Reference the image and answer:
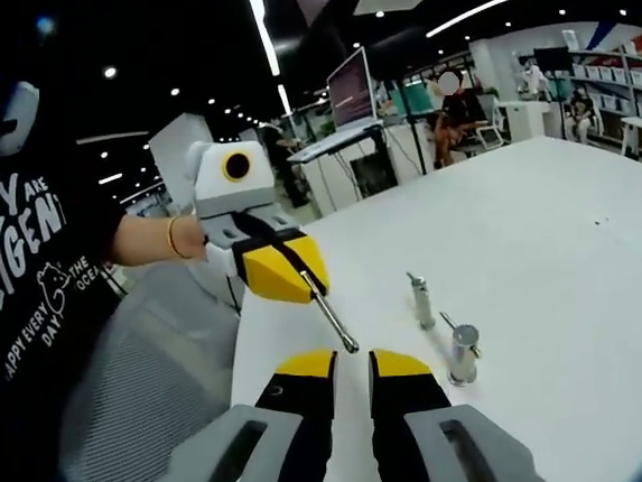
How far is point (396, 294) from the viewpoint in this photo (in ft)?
0.930

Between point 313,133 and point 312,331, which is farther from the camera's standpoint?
point 313,133

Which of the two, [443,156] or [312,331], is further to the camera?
[443,156]

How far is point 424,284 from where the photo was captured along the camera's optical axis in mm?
194

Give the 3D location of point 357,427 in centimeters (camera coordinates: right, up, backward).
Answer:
(2.8, -16.0, -15.6)

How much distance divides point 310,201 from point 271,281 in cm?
356.8

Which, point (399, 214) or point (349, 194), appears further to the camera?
point (349, 194)

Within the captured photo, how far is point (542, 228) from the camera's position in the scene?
0.799 ft

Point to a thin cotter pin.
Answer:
(334, 318)

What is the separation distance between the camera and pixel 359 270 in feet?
1.185

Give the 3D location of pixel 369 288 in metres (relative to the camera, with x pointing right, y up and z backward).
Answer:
(0.065, -0.065, -0.314)

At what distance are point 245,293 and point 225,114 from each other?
5.324 metres

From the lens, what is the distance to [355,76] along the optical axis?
608mm

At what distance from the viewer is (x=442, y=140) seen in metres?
1.961

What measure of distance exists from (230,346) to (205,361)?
54 millimetres

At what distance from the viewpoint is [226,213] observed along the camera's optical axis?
0.673ft

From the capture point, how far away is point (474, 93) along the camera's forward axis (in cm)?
160.8

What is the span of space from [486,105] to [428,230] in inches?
95.65
